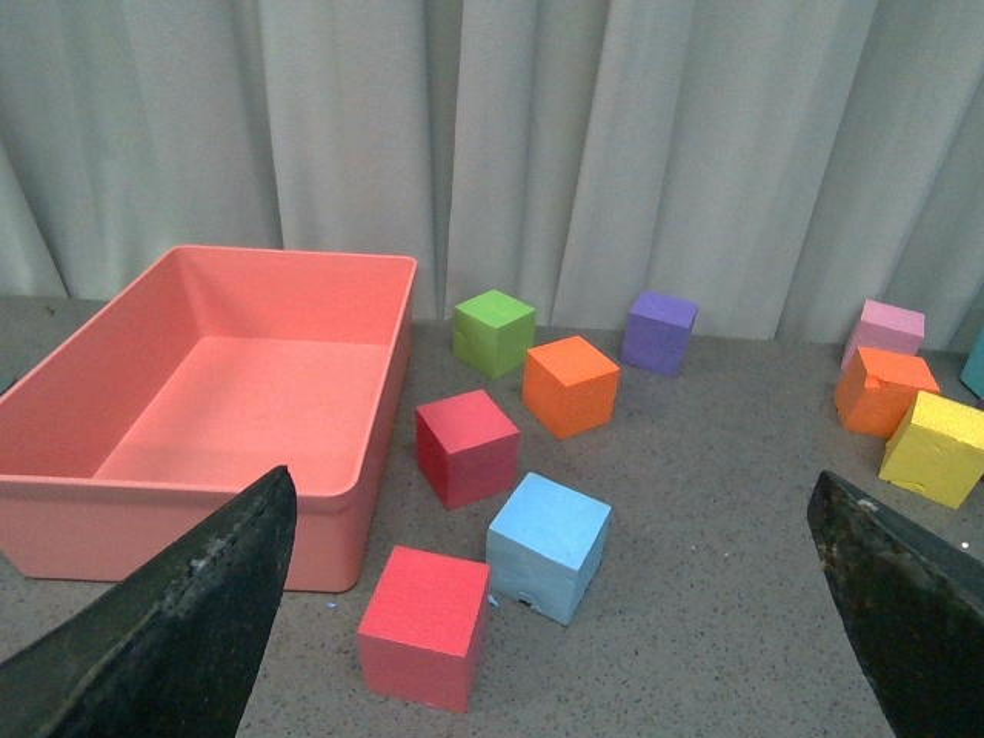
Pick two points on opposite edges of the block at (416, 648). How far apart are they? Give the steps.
Actual span: about 8.2 cm
Edges: (406, 700), (437, 554)
Span in the image = sqrt((437 - 406)^2 + (700 - 554)^2) = 149 px
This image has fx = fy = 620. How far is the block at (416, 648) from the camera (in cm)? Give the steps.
Depth = focal length * actual span / span in the image = 620 * 8.2 / 149 = 34.1 cm
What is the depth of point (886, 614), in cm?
8.2
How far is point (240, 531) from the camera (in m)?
0.08
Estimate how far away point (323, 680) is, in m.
0.35
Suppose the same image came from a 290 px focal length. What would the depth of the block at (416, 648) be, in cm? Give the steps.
Depth = focal length * actual span / span in the image = 290 * 8.2 / 149 = 16.0 cm
